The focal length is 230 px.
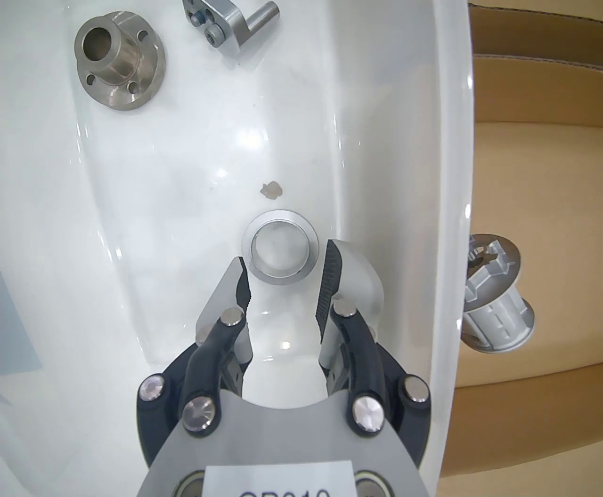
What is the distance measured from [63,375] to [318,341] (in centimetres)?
23.3

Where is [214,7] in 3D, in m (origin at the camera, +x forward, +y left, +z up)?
(0.104, 0.039, 0.121)

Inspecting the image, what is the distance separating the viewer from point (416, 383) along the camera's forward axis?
0.068 m

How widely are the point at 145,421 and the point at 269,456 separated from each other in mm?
37

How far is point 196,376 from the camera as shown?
6.7 cm

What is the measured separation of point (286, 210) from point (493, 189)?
149 mm

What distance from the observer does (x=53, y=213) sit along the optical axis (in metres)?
0.162

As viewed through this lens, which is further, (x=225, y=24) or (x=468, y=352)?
(x=468, y=352)

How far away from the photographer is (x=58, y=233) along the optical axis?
0.542 ft

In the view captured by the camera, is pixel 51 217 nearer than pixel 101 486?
Yes

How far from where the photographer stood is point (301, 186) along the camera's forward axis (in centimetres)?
15.3

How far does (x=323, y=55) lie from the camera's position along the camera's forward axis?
5.25 inches

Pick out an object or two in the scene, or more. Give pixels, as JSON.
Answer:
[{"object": "clear bin", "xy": [155, 225]}]

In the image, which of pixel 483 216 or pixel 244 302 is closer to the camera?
pixel 244 302

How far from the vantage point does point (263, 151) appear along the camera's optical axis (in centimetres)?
14.9

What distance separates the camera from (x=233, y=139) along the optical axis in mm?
148

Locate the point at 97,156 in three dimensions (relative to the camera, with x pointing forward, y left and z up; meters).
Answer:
(0.153, 0.136, 0.063)

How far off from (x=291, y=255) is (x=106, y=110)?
0.523 feet
